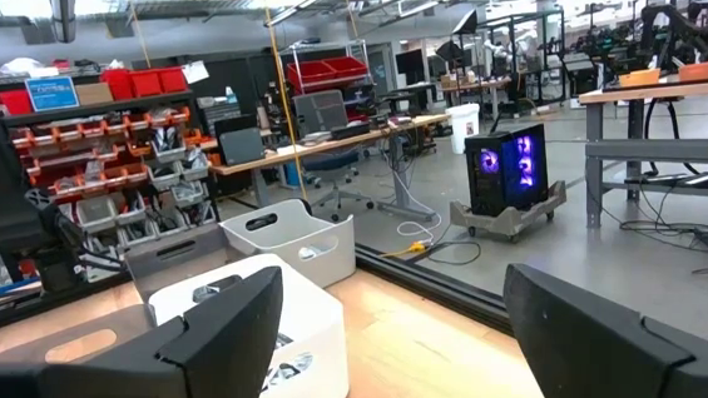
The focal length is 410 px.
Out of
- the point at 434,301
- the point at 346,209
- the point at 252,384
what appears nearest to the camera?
the point at 252,384

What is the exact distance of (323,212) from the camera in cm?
340.7

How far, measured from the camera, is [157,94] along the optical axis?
5.940ft

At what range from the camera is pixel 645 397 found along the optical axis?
60 millimetres

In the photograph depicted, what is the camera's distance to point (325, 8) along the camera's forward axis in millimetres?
4336

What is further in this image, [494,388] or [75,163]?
[75,163]

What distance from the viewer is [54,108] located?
158.9 cm

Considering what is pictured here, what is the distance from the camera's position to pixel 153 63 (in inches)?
152.59

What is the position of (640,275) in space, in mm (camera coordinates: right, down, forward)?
(1250, 336, 1752)

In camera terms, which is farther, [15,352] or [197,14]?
[197,14]

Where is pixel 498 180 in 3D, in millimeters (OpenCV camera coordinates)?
(823, -103, 2330)

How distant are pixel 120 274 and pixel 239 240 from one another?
0.298 meters

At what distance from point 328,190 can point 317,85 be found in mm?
1009

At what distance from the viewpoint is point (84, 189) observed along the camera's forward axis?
1.680 m

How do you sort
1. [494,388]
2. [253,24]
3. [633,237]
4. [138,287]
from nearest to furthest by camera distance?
[494,388], [138,287], [633,237], [253,24]

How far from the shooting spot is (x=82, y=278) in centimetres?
67.7

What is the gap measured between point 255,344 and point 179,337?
22 millimetres

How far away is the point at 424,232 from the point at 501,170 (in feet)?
2.128

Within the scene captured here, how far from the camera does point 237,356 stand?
0.247 feet

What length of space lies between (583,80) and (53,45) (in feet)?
15.841

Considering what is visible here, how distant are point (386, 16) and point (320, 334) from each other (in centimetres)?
467.5

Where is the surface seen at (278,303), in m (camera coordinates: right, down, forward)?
(-0.019, 0.026, 0.100)

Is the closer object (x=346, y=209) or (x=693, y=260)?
(x=693, y=260)
